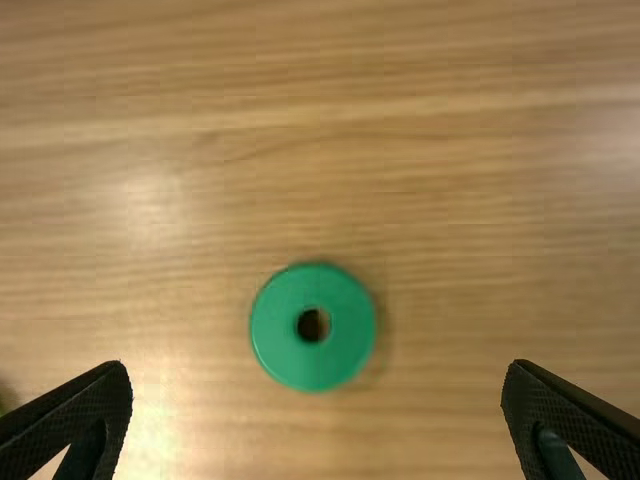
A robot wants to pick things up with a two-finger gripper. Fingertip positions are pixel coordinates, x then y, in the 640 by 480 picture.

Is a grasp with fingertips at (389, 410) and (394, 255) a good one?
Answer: No

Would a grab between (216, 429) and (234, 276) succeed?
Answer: No

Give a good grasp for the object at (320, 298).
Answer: [[284, 249], [345, 405]]

